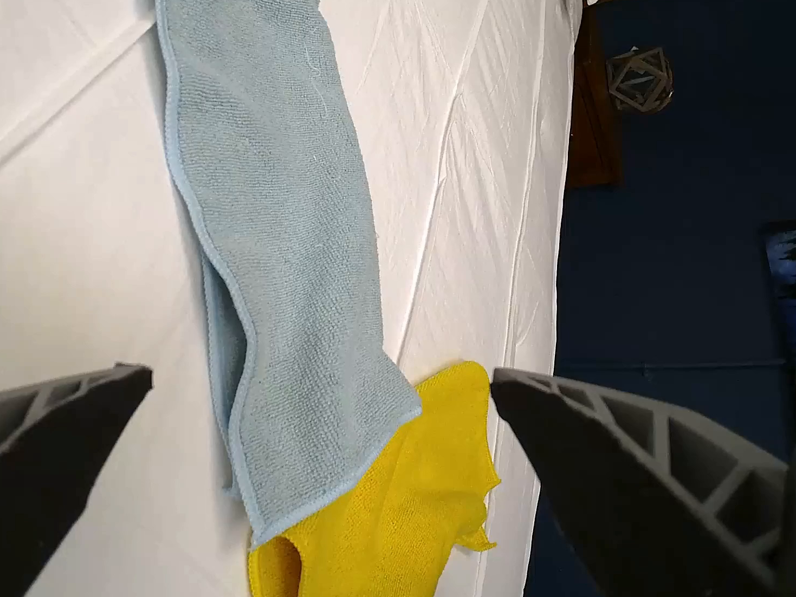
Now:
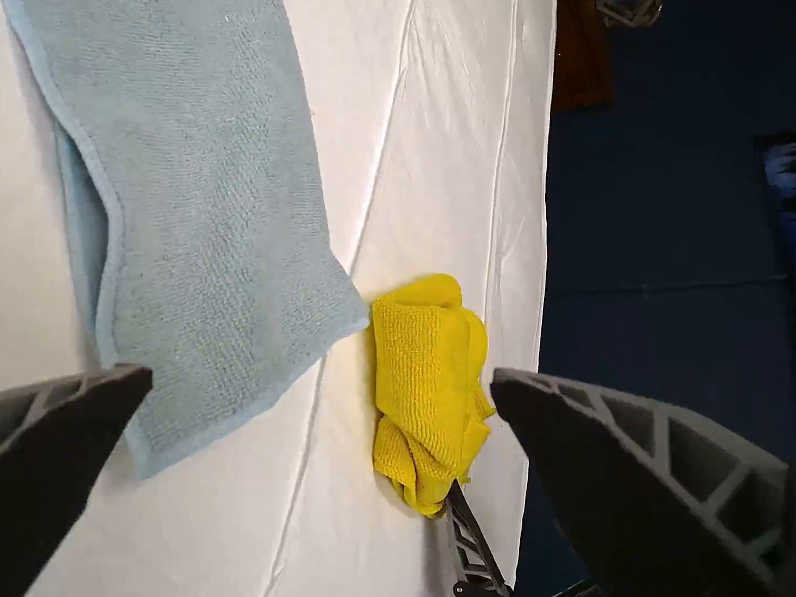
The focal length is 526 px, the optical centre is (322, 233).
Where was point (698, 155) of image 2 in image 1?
[702, 238]
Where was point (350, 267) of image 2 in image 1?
[397, 361]
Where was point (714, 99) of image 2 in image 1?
[720, 184]
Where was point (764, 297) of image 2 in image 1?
[762, 380]
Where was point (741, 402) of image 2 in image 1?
hidden
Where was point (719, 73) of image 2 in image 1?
[726, 159]
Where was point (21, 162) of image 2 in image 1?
[181, 295]
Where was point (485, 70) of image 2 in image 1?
[508, 168]
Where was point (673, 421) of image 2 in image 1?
on the gripper
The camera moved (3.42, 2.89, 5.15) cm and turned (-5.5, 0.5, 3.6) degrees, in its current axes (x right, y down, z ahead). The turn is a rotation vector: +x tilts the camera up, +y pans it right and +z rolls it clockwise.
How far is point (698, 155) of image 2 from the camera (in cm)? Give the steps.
Same point in image 1: (702, 238)
Lens distortion: too large to triangulate
Depth by eye ≈ 141.1 cm
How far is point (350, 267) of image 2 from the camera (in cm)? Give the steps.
Same point in image 1: (397, 361)
Lens distortion: small
Corrected for the turn = (397, 361) rotated by (5.5, -0.5, -3.6) degrees = (397, 304)
Parallax in x = 397 - 350 = 47 px
Pixels from centre = 397 - 322 = 75 px
Depth = (focal length · move right - pixels from centre · move ahead) / parallax = (526 · 3.42 - 75 · 5.15) / 47 = (1798.92 - 386.25) / 47 = 1412.67 / 47 = 30.1 cm
